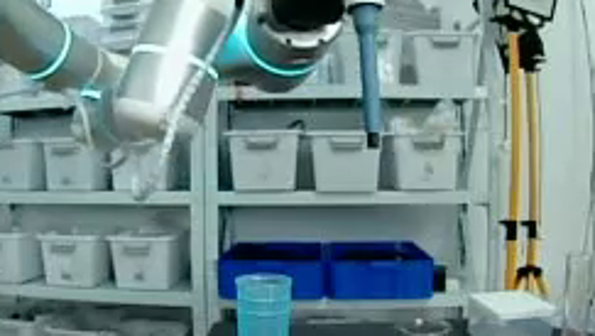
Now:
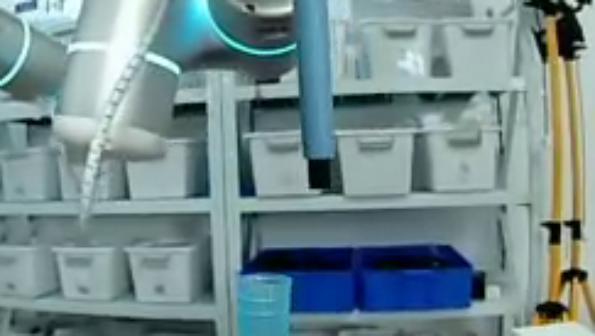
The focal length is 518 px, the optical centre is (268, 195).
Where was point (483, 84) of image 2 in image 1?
[448, 92]
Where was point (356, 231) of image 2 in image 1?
[325, 225]
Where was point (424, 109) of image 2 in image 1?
[392, 113]
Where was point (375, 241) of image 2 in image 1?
[343, 236]
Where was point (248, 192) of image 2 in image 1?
[226, 186]
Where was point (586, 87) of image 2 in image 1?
[545, 97]
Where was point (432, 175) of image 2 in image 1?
[397, 174]
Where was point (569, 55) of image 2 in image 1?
[530, 67]
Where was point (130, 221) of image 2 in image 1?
[112, 211]
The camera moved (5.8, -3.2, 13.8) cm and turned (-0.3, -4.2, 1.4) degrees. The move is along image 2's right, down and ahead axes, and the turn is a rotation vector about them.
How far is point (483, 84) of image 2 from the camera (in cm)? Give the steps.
In image 1: (448, 92)
Lens distortion: too large to triangulate
Depth by eye ≈ 176.7 cm
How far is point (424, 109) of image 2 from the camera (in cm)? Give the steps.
In image 1: (392, 113)
Lens distortion: too large to triangulate
Depth by eye ≈ 216.2 cm
